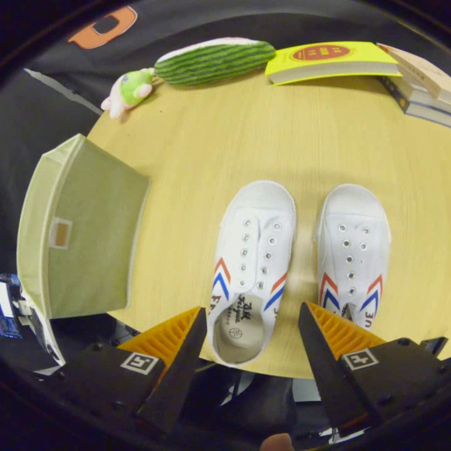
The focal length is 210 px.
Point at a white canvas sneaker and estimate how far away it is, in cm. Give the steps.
Location: (259, 221)
Edge pixels: (214, 267), (285, 279)
Apparent size = √((285 - 214)² + (279 - 267)²) = 72 px
True size ≈ 7.6 cm
Distance = focal length × true size / apparent size = 210 × 7.6 / 72 = 22.2 cm
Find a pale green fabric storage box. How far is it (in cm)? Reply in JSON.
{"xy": [86, 191], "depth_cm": 20.9}
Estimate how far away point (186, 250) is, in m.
0.283
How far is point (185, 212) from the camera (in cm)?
29.7
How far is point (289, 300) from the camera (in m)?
0.235
